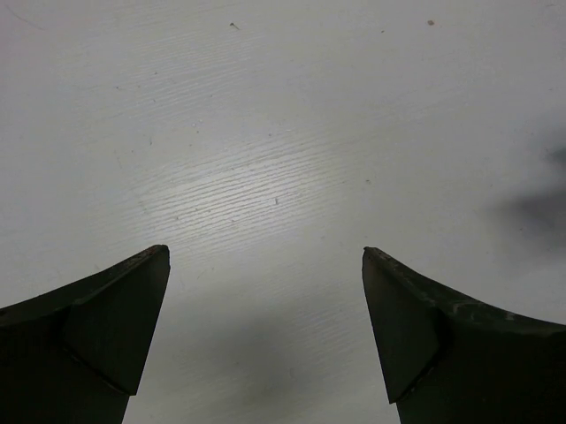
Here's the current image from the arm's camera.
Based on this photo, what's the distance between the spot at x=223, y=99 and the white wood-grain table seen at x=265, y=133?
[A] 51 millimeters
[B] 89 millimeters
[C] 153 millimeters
[A] 51 millimeters
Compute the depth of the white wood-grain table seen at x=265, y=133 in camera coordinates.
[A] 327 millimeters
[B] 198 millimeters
[A] 327 millimeters
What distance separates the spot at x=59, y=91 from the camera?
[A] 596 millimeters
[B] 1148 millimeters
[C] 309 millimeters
[C] 309 millimeters
